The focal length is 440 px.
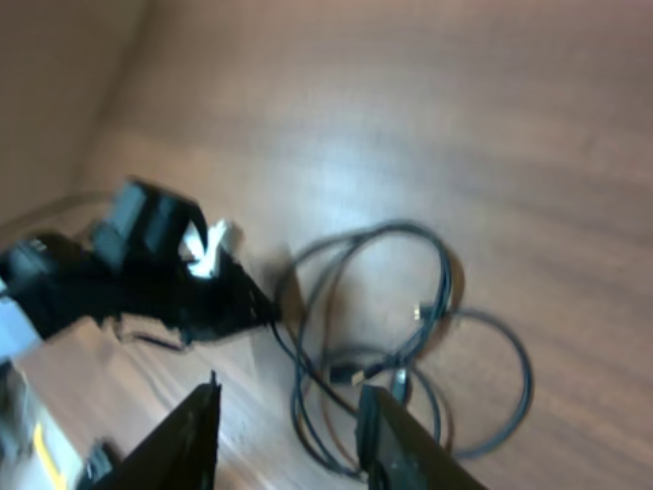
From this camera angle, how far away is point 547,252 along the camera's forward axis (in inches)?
15.89

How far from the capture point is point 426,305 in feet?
1.464

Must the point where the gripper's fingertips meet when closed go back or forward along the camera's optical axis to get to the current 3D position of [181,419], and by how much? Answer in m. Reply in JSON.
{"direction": "back", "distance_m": 0.022}

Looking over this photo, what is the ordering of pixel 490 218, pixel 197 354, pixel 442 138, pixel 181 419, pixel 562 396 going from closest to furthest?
pixel 181 419 < pixel 562 396 < pixel 490 218 < pixel 442 138 < pixel 197 354

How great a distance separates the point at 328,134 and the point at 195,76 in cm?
31.0

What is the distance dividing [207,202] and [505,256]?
0.410m

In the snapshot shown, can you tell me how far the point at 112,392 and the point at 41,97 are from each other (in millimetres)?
549

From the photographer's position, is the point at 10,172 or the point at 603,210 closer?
the point at 603,210

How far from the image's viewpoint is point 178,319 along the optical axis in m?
0.413

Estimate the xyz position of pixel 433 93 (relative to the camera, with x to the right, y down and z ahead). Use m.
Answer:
(0.117, -0.167, 0.494)

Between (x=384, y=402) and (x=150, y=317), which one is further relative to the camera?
(x=150, y=317)

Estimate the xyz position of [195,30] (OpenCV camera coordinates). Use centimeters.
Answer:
(-22.8, -37.2, 74.7)

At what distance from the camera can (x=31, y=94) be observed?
2.475 feet

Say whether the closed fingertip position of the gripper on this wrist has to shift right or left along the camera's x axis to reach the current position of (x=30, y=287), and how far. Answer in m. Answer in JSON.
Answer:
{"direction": "left", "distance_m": 0.206}

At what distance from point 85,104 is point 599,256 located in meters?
0.883

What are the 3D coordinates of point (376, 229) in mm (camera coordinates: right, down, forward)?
(54, -17, 492)

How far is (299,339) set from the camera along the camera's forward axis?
0.509 meters

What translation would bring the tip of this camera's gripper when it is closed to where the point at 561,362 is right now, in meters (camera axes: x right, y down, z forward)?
(0.202, 0.063, 0.286)

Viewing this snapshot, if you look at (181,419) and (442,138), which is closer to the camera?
(181,419)

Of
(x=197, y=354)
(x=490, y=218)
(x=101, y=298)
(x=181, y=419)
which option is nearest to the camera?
(x=181, y=419)

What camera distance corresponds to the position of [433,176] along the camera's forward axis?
0.473 meters

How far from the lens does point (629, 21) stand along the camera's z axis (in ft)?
1.355

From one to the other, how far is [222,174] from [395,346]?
13.79 inches

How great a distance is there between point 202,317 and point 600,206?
374mm

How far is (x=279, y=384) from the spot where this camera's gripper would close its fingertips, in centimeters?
43.6

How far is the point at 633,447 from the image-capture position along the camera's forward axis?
1.138 feet

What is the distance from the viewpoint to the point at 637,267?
37.0 cm
